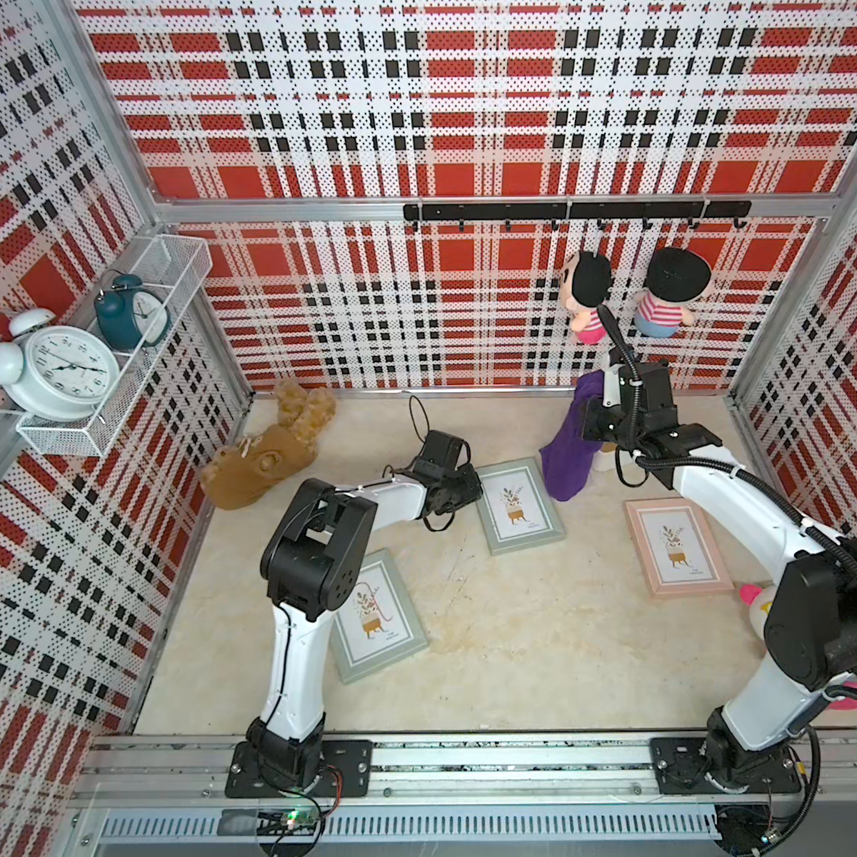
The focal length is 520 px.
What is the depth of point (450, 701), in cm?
81.6
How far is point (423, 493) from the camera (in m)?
0.76
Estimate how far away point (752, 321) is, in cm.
113.6
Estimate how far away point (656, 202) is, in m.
0.92
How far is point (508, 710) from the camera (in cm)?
80.7
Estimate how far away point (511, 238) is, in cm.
98.2
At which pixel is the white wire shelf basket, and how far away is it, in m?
(175, 267), 0.921 m
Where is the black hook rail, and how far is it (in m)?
(690, 211), 0.901 m
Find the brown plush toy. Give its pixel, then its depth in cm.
(237, 473), 98.8 cm
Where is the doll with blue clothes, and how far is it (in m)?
(674, 276), 0.939 m
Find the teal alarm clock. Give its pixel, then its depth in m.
(131, 316), 0.721 m
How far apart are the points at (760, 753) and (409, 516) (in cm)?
53.1
